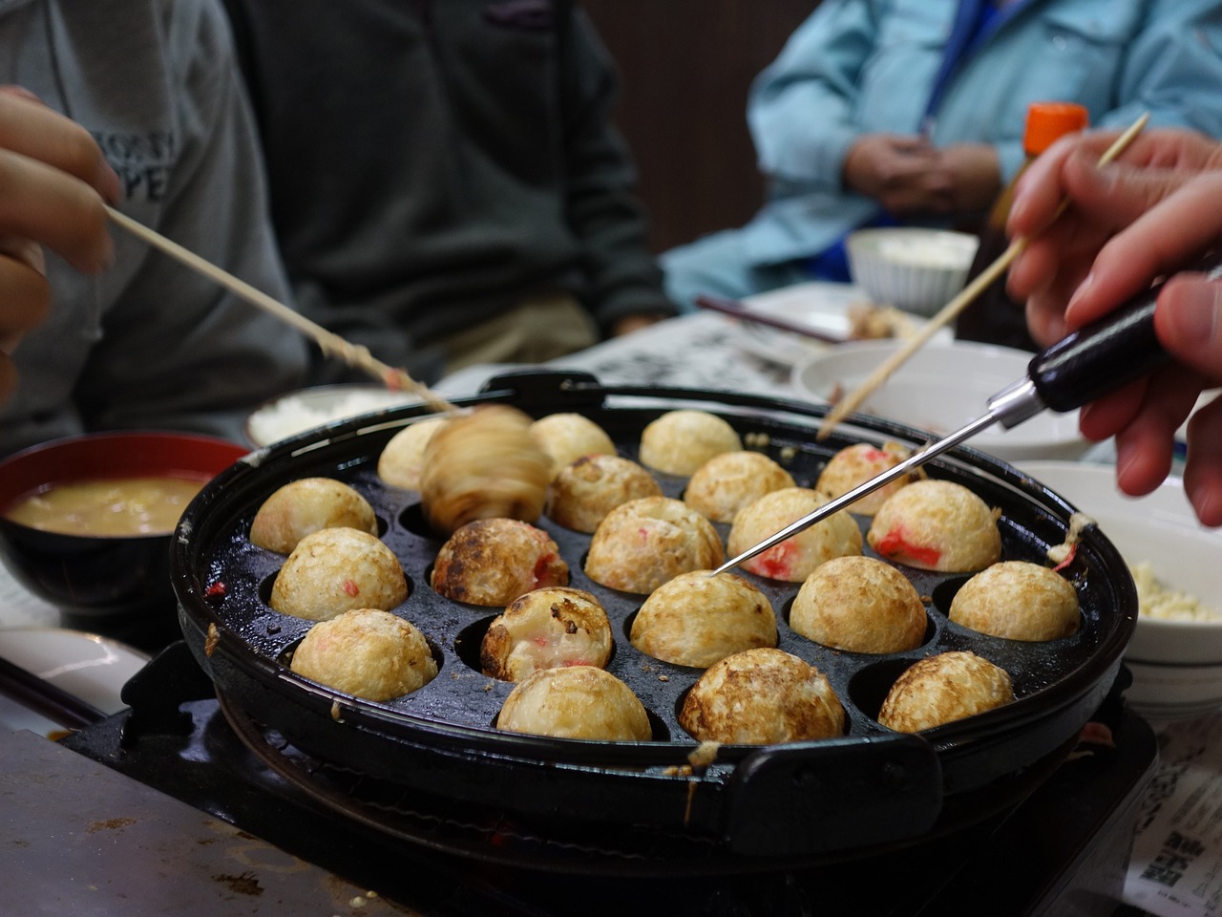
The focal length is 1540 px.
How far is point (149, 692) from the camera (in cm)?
42.2
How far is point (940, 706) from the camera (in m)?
0.404
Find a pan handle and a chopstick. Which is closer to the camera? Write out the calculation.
Pan handle: at (832, 796), depth ~ 34.8 cm
Chopstick: at (284, 314), depth ~ 48.3 cm
Compare the depths: 34.8 < 48.3
Answer: pan handle
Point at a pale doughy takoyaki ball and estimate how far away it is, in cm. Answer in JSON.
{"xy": [762, 701], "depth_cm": 39.8}
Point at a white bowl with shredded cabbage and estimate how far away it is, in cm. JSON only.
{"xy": [318, 410], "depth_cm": 68.2}
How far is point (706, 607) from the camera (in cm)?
43.7
